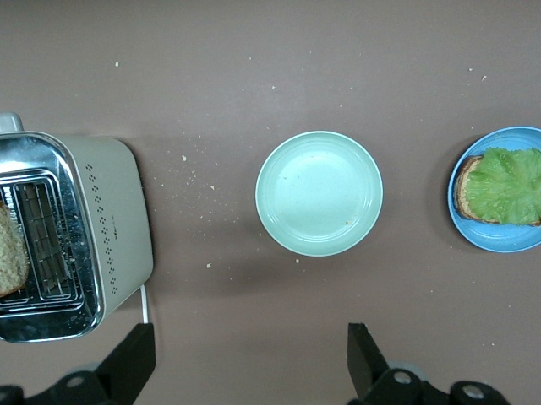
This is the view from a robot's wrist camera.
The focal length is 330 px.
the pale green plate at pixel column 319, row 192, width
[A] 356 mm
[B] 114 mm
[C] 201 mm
[C]
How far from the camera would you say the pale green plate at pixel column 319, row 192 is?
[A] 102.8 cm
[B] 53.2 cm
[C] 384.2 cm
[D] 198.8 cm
[B]
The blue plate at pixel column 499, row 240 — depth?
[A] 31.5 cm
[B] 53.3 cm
[B]
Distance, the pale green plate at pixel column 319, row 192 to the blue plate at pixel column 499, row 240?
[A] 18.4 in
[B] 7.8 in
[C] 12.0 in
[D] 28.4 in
[C]
